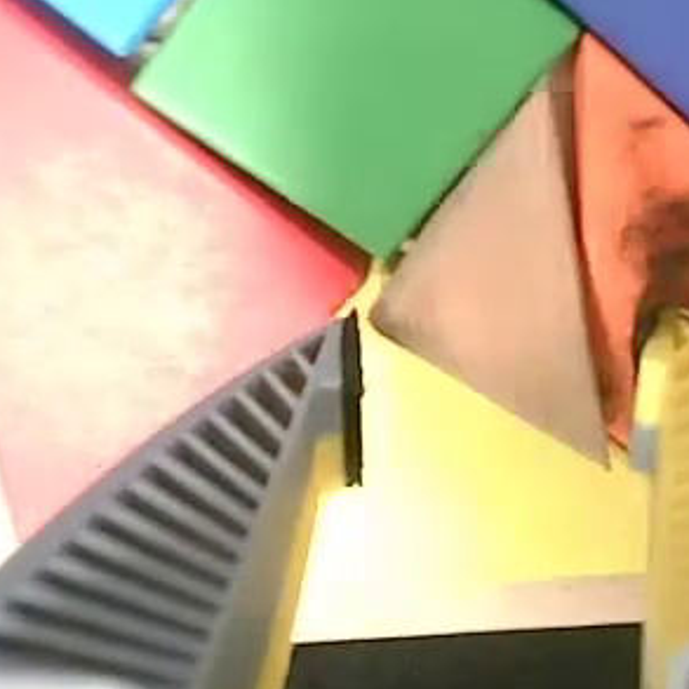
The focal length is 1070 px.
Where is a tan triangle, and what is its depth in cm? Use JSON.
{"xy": [497, 276], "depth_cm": 11.8}
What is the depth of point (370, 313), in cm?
12.9
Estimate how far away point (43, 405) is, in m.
0.14
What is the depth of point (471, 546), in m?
0.15
